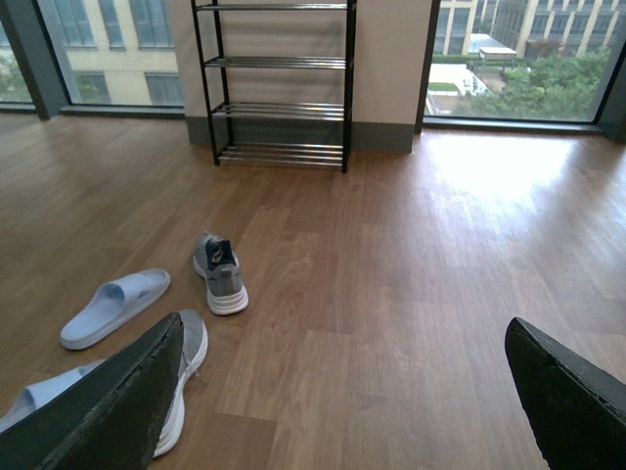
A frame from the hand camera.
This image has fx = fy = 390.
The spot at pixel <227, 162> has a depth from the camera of 1.52 meters.
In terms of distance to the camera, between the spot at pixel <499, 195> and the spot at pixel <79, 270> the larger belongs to the spot at pixel <499, 195>.
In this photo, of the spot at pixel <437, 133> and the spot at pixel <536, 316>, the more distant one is the spot at pixel <437, 133>.
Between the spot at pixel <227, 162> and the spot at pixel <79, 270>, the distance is 0.73 meters.
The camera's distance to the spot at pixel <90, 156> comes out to 1.56 meters.
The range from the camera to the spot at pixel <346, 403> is 0.65 meters.
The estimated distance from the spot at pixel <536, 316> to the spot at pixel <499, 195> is 0.59 meters.
